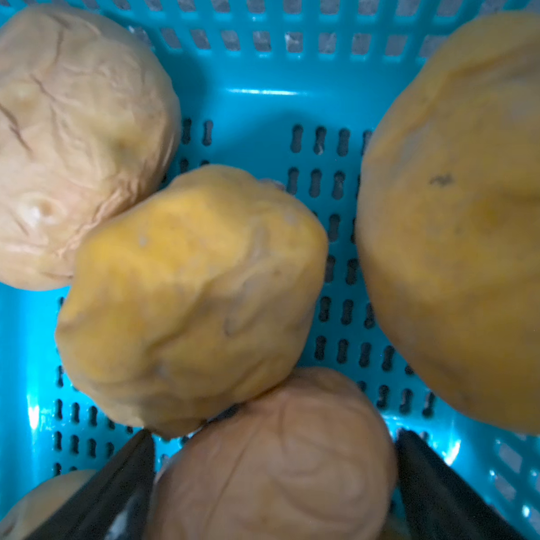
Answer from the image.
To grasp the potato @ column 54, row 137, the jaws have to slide left.
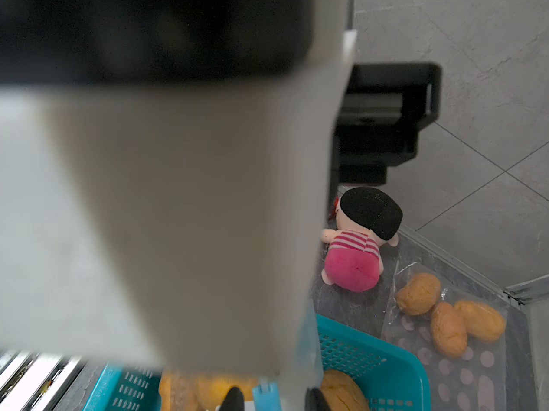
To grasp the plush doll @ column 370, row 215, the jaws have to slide right.
